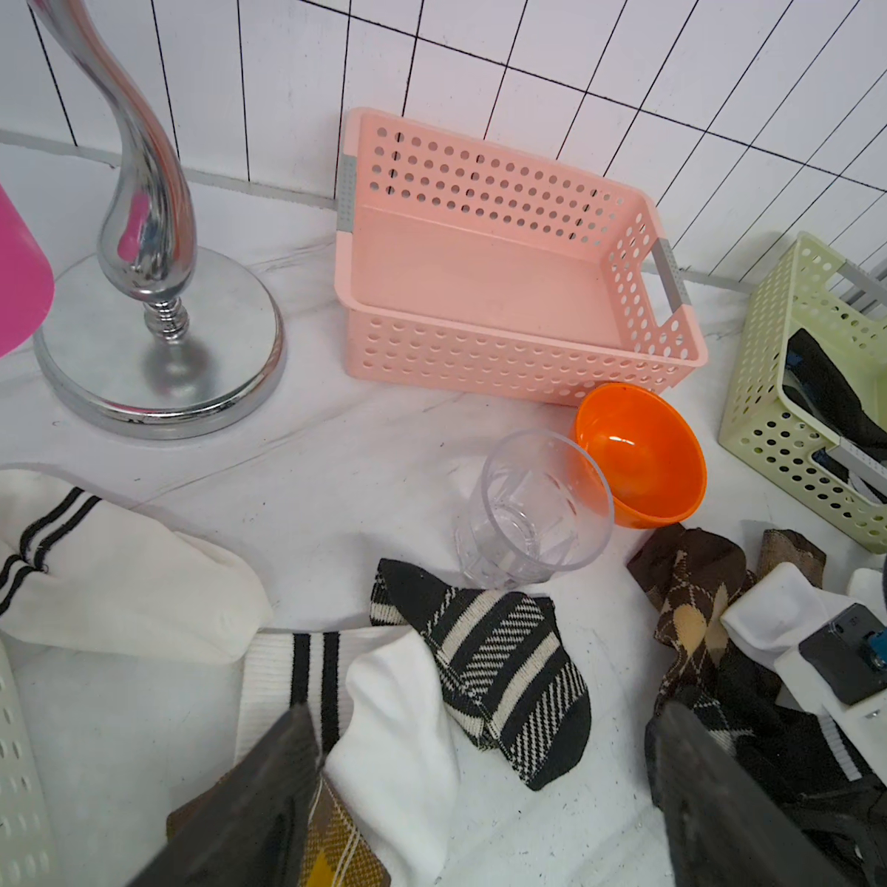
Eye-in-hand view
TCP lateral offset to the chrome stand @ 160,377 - 19 centimetres to the left
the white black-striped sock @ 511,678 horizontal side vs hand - Right
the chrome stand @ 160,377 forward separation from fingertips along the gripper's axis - 23 centimetres
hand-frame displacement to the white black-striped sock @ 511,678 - 3 centimetres to the right, 16 centimetres down, 14 centimetres forward
